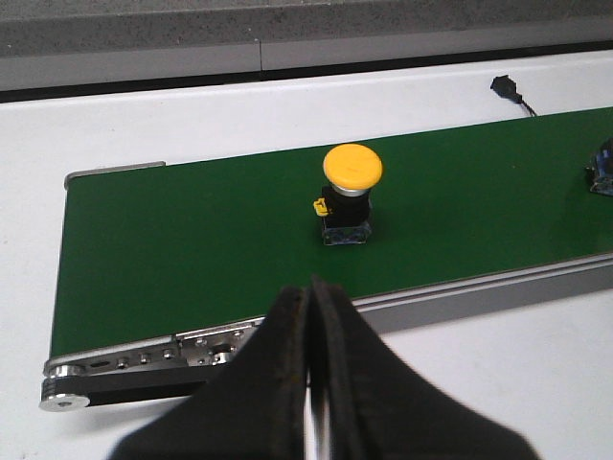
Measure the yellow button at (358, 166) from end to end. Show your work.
Real size ≈ 3.7 cm
Edges: (323, 166), (382, 166)
Size in the image = 382 - 323 = 59 px
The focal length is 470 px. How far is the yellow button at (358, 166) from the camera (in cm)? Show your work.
Distance = focal length * real size / size in the image = 470 * 3.7 / 59 = 29.5 cm
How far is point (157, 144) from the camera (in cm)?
49.7
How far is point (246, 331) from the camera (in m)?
0.315
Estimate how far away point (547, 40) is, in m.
0.609
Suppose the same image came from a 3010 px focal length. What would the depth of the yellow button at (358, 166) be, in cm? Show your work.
Distance = focal length * real size / size in the image = 3010 * 3.7 / 59 = 188.8 cm
